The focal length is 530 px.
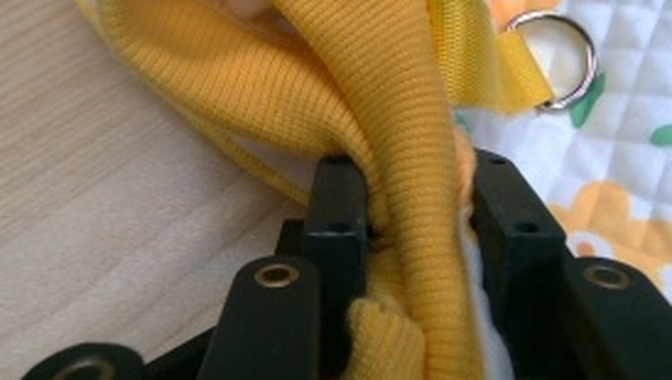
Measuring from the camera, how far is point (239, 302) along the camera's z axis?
67 millimetres

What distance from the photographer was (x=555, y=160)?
4.41 inches

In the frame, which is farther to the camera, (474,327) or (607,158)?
(607,158)

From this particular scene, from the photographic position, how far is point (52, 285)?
118mm

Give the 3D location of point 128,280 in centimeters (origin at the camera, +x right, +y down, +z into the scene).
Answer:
(-4.5, 2.0, 11.9)

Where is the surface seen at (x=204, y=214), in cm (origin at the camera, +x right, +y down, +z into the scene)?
(-3.0, 0.6, 12.5)

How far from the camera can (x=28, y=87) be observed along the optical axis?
0.13m

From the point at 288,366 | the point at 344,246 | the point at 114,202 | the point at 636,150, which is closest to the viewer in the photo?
the point at 288,366

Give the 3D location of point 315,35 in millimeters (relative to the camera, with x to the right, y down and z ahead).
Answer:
(-3, -25, 83)

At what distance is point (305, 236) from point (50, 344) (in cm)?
7.1

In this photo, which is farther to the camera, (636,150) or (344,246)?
(636,150)

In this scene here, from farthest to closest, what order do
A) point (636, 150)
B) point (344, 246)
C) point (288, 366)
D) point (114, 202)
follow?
point (114, 202) > point (636, 150) > point (344, 246) > point (288, 366)

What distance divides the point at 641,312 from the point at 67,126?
126mm

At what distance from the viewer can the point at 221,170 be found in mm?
127

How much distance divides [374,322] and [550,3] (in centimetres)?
8.5

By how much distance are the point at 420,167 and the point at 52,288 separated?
86 millimetres

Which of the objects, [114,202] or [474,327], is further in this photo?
[114,202]

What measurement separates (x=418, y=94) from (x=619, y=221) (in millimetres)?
50

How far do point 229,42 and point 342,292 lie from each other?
47 millimetres

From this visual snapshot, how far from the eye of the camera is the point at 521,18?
11.6cm

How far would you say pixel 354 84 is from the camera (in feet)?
0.28

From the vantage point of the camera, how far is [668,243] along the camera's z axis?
9.5 cm

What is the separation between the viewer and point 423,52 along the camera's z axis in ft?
0.27
